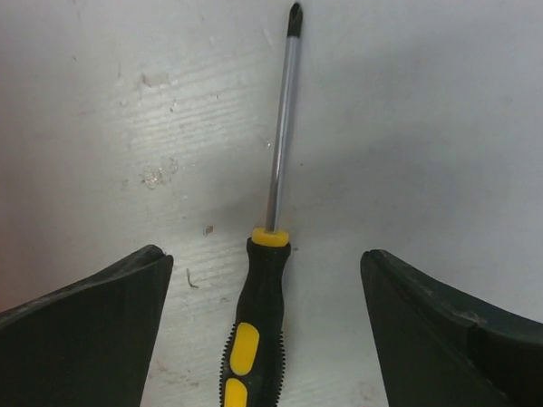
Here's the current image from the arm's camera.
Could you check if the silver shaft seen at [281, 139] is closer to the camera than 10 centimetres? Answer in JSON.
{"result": false}
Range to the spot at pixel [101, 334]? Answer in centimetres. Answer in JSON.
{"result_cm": 8.9}
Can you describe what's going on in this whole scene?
A screwdriver with a black and yellow handle and a silver metal shaft lies on a pale, scuffed surface dotted with small marks and specks. Two dark gripper fingers reach in from the lower left and lower right, on either side of the tool.
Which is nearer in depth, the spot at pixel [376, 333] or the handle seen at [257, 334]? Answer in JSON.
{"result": "spot at pixel [376, 333]"}
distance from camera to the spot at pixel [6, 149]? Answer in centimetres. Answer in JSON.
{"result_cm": 18.0}
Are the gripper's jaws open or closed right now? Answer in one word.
Open
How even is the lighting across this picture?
The lighting is soft but uneven, with faint shadows and a darker, reddish-brown tint along the left side.
